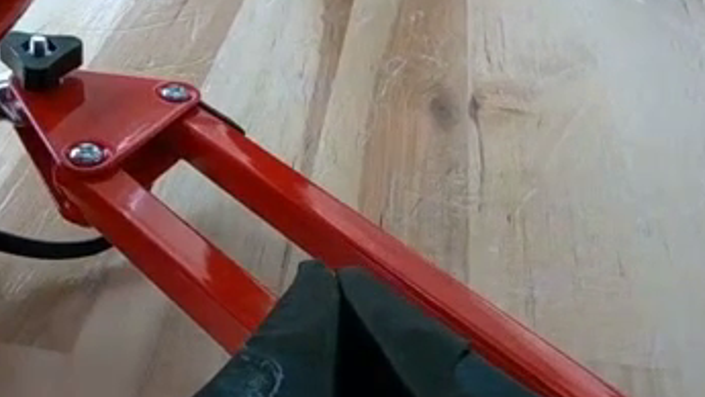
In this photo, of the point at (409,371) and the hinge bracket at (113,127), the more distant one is the hinge bracket at (113,127).
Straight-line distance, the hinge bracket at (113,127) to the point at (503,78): 4.8 inches.
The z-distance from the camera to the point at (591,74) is 8.3 inches.
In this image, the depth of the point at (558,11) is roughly 9.3 inches.
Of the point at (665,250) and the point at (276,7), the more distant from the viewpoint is the point at (276,7).
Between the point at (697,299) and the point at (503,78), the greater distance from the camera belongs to the point at (503,78).
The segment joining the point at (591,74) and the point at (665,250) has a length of 2.7 inches.
